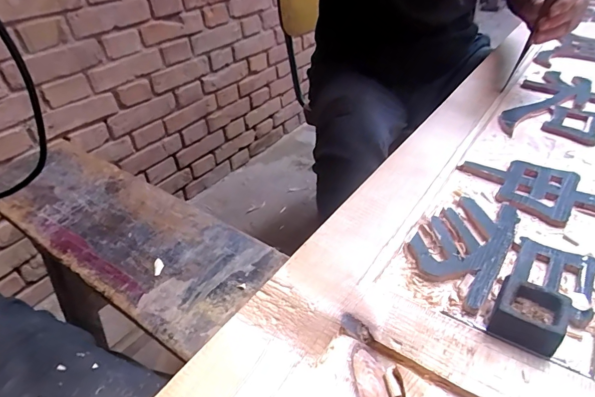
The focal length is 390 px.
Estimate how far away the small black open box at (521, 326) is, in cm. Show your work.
Opposite edges: (494, 303), (566, 332)
Actual span ≈ 5.9 cm
Apparent span = √((566 - 494)² + (332 - 303)²) = 78 px
Distance = focal length · actual span / apparent span = 390 · 5.9 / 78 = 29.5 cm
